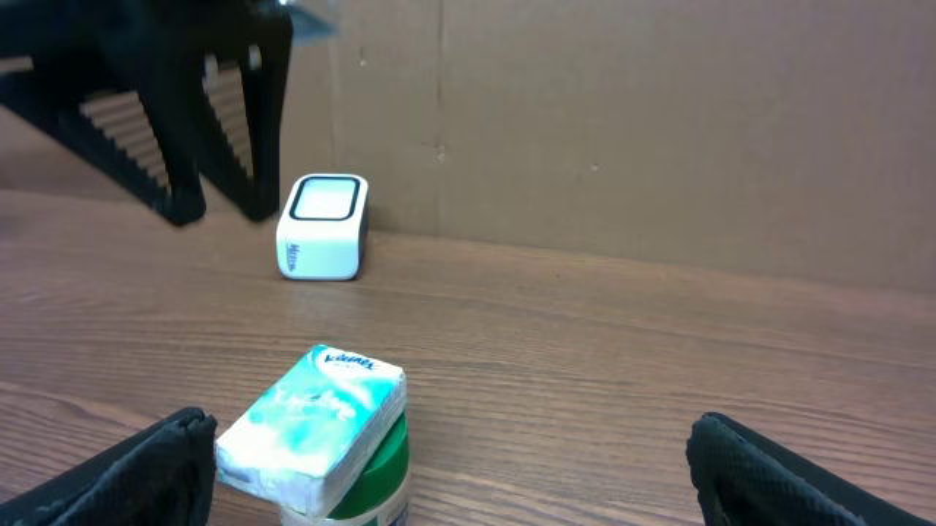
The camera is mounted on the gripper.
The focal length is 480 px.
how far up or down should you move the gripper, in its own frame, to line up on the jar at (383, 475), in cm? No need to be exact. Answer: 10 cm down.
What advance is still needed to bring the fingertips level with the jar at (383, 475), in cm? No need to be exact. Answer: 8 cm forward.
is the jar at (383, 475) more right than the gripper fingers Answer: No.
